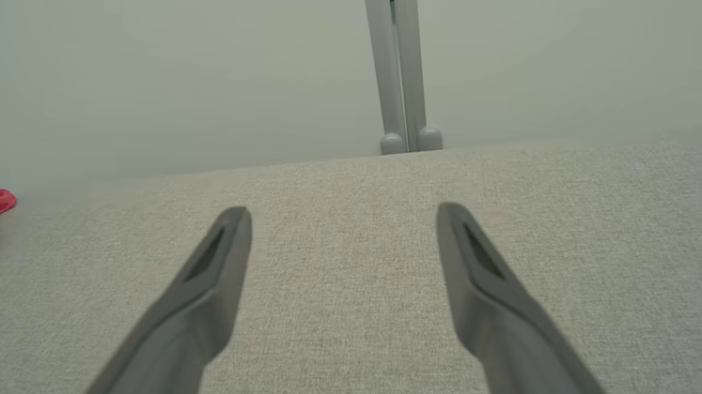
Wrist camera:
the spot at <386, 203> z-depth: 37.6 centimetres
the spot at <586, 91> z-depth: 68.4 centimetres
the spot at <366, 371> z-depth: 24.6 centimetres
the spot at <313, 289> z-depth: 29.9 centimetres
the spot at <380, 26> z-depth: 65.8 centimetres
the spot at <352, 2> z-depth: 64.3 centimetres
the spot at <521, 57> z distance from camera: 66.7 centimetres
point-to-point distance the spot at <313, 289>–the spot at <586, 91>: 57.3 centimetres
